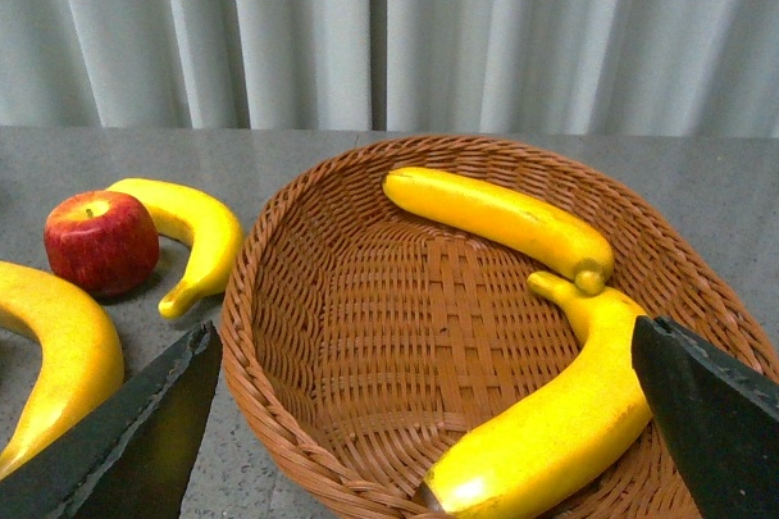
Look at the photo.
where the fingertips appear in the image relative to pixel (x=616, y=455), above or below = above
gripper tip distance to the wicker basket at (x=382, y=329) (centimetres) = 22.2
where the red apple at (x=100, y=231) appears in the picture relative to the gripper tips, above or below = above
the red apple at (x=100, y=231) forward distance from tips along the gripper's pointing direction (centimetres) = 20.7
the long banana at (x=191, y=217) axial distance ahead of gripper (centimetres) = 25.9
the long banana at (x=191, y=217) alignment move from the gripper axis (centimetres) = 14.4 to the left, 12.4 down
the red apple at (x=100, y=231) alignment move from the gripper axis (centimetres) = 18.5 to the left, 10.5 down
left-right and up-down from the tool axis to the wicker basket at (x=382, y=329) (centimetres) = 0.1 to the left, 14.9 down
